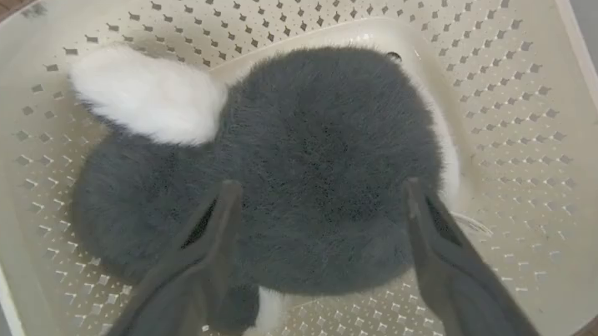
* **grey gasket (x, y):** Not visible.
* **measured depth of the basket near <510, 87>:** 9.0 in.
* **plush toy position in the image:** <317, 118>
